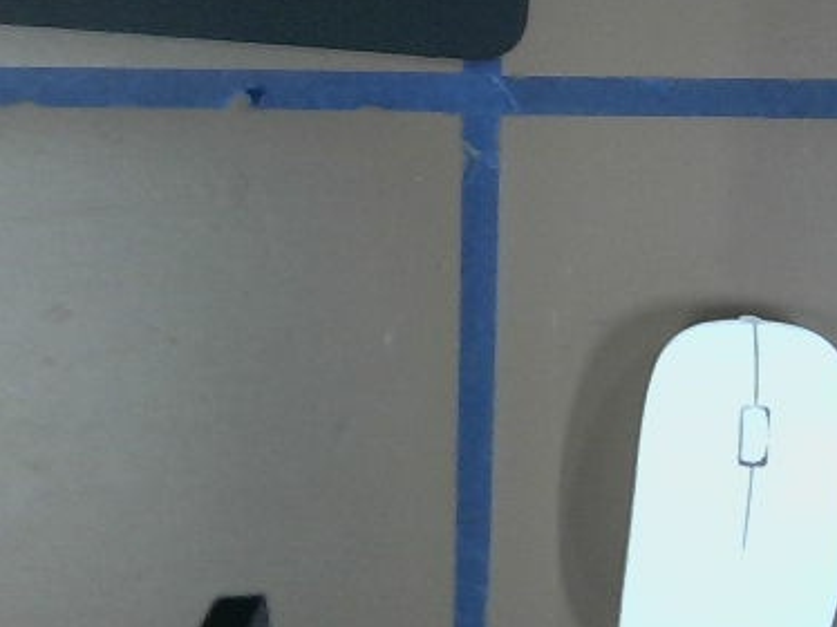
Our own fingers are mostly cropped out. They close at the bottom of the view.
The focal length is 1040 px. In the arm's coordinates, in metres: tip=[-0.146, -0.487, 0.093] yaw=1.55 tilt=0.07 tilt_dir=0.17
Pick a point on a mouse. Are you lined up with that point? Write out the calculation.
Mouse: at (746, 471)
Spot straight below the gripper: (545, 387)
Error right in the picture ≈ 0.051 m
Error up in the picture ≈ -0.023 m
Picture right, in the arm's axes = (cos(yaw), sin(yaw)) = (cos(1.55), sin(1.55)) = (0.021, 1.000)
Picture up, in the arm's axes = (-sin(yaw), cos(yaw)) = (-1.000, 0.021)
Move = error right * picture right + error up * picture up = 0.051 * (0.021, 1.000) + (-0.023) * (-1.000, 0.021) = (0.024, 0.051) m
Goal = tip + move = (-0.146, -0.487) + (0.024, 0.051) = (-0.122, -0.436) m
Length of the move = sqrt(0.024^2 + 0.051^2) = 0.056 m
Lined up (within 0.02 m)? 0.056 >= 0.02, so no
